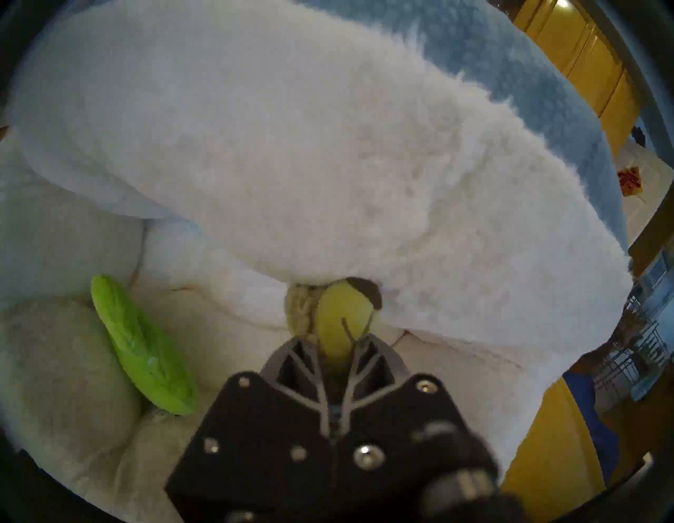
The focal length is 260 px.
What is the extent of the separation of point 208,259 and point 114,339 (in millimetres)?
117

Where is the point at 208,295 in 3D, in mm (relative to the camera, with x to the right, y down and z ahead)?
(-126, 33, 243)

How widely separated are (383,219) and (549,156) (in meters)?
0.051

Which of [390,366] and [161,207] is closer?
[390,366]

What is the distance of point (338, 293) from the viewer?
0.098m

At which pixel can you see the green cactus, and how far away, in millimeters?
(142, 347), 150 millimeters

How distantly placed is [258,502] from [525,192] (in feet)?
0.327

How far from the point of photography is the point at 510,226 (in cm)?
7.4

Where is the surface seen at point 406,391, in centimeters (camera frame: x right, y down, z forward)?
(2.1, 3.9, 7.5)

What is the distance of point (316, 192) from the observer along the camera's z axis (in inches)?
2.76

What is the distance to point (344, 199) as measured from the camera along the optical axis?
0.071 meters

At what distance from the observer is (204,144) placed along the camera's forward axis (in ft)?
0.209

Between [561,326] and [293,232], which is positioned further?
[561,326]

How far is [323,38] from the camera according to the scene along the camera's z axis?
1.81 inches

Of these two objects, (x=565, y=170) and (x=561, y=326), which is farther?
(x=561, y=326)

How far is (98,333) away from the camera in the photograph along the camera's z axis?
153mm

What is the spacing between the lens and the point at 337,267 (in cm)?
9.5

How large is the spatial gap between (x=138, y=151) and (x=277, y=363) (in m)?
0.085
